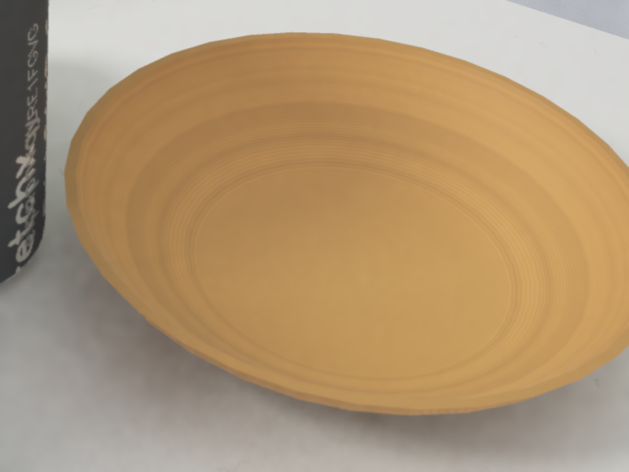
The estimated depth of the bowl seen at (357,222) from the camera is 38.8 centimeters.
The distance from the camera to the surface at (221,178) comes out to 39.2 centimeters.
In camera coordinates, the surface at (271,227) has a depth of 38.0 centimeters.
